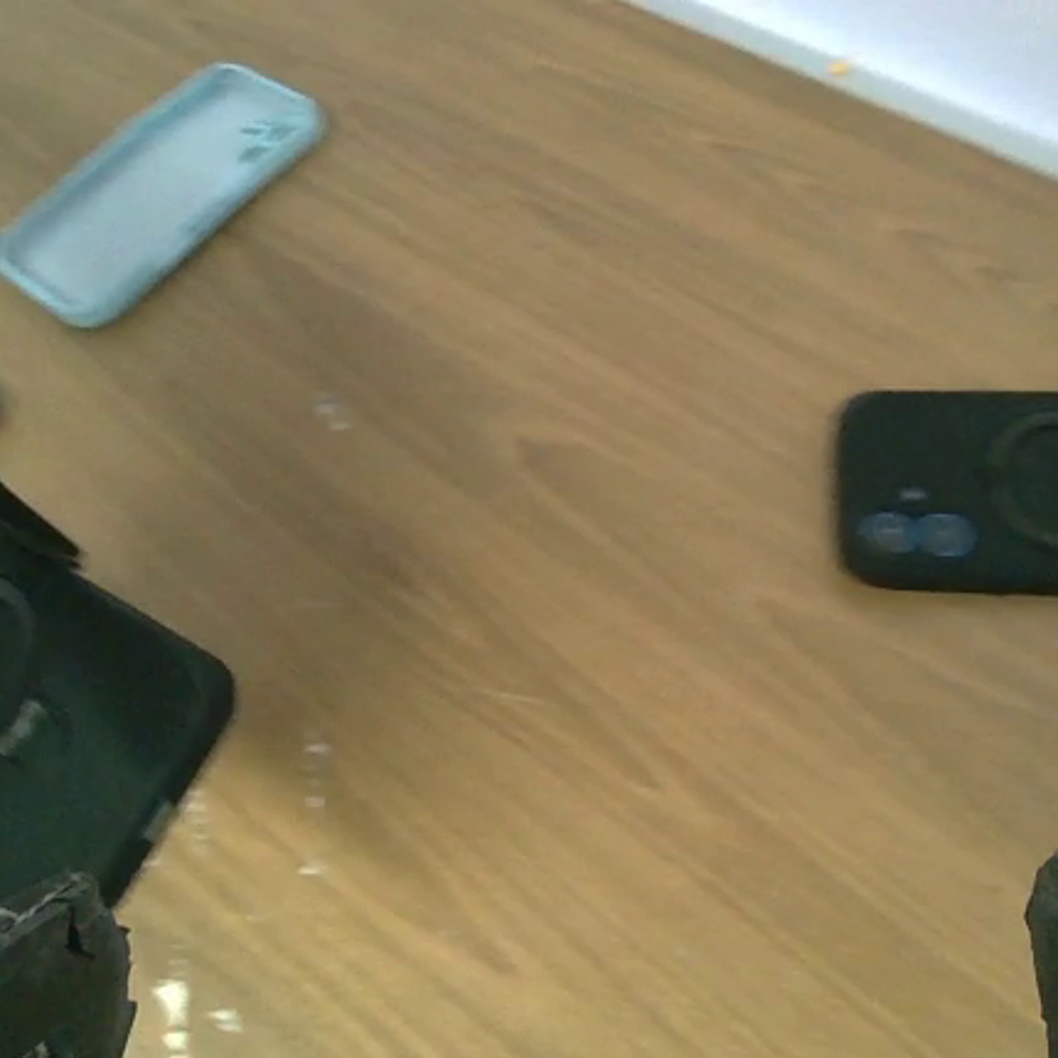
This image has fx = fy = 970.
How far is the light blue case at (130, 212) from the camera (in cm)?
46.3
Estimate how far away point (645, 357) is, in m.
0.37
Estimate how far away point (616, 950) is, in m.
0.28
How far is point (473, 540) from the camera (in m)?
0.35
